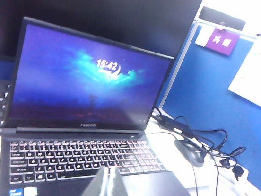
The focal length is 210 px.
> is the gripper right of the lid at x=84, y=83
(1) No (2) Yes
2
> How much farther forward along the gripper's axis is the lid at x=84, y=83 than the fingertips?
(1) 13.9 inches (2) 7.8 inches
1
